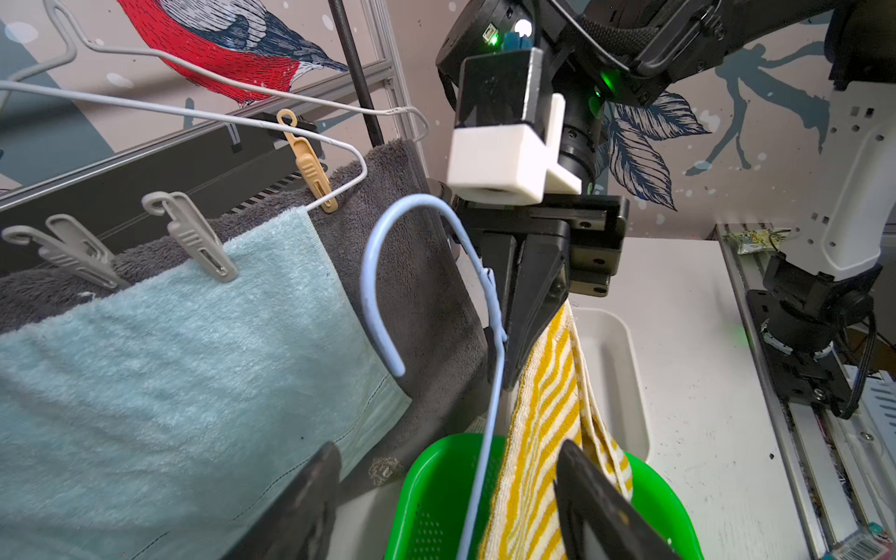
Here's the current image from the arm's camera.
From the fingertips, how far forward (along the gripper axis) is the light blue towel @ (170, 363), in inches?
The light blue towel @ (170, 363) is 4.1 in ahead.
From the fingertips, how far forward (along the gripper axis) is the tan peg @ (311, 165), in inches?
The tan peg @ (311, 165) is 7.1 in ahead.
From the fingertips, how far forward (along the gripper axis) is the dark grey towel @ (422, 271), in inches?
The dark grey towel @ (422, 271) is 9.1 in ahead.
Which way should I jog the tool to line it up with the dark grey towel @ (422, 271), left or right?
The dark grey towel @ (422, 271)? left.
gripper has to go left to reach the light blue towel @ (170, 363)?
Yep.
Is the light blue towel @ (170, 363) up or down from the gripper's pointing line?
For pointing at the light blue towel @ (170, 363), the required vertical shift in the gripper frame is down.
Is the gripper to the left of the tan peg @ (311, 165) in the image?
Nope.
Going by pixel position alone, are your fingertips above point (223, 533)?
Yep.
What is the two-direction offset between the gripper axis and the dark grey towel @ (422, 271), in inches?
The sideways and vertical offset from the gripper's axis to the dark grey towel @ (422, 271) is 1.0 in left and 2.3 in down.
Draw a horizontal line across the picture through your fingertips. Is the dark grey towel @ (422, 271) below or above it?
In the picture, the dark grey towel @ (422, 271) is above the fingertips.
